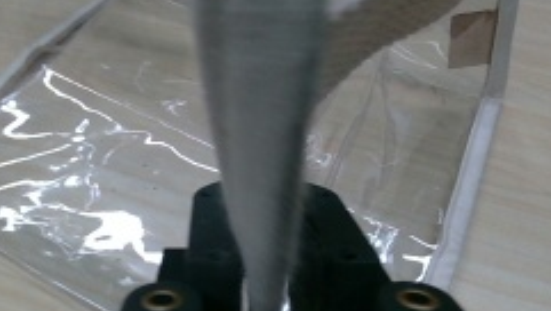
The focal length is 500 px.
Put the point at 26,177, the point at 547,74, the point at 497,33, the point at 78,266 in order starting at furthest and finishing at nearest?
the point at 547,74, the point at 497,33, the point at 26,177, the point at 78,266

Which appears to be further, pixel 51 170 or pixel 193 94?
pixel 193 94

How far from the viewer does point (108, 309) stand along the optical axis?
19.1cm

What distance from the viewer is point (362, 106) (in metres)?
0.273

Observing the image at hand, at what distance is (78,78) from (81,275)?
12.6 centimetres

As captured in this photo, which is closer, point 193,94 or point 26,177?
point 26,177

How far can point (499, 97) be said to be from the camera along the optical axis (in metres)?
0.282

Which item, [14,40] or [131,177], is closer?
[131,177]

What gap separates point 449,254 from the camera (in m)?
0.218

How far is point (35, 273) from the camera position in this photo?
19.9 centimetres

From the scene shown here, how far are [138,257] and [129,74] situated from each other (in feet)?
0.394

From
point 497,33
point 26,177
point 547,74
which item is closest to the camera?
point 26,177

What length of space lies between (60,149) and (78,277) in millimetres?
75

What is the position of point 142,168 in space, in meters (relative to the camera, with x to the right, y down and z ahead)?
(-0.065, 0.006, 0.239)

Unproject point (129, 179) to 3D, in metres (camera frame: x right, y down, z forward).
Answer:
(-0.071, 0.011, 0.233)

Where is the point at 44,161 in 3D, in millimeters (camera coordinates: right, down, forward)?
(-116, 3, 238)

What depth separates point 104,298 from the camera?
0.194m

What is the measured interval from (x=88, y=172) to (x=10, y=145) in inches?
1.88

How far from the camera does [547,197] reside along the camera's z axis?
24.1cm

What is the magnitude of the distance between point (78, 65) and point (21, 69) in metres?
0.033

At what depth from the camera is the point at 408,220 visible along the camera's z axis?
0.747 feet

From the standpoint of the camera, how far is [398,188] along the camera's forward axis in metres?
0.239

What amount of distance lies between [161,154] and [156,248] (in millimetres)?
53
